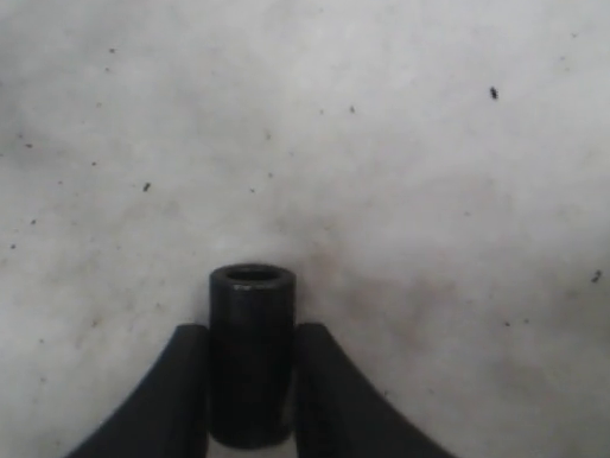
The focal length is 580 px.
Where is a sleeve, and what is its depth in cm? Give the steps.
Location: (252, 350)
Endpoints: (252, 264), (252, 447)
Apparent size = 447 - 264 = 183 px
Actual size ≈ 3.5 cm
Distance = focal length · actual size / apparent size = 580 · 3.5 / 183 = 11.1 cm
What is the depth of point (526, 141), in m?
0.120
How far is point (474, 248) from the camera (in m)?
0.123
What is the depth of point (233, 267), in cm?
12.2
